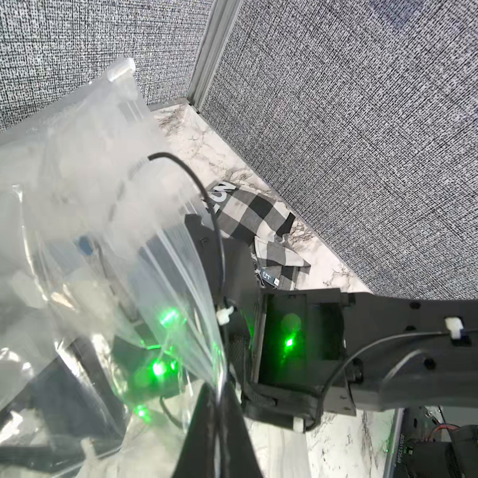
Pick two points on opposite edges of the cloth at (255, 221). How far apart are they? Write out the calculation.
Actual span ≈ 22.2 cm
Edges: (223, 181), (301, 279)
Span in the image = √((301 - 223)² + (279 - 181)²) = 125 px
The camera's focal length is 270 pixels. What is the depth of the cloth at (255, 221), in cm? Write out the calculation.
Depth = focal length × actual span / span in the image = 270 × 22.2 / 125 = 48.0 cm
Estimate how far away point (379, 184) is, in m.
0.540
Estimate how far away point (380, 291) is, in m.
0.643
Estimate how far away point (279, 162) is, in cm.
64.4
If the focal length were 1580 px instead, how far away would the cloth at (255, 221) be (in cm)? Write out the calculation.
Depth = focal length × actual span / span in the image = 1580 × 22.2 / 125 = 280.6 cm
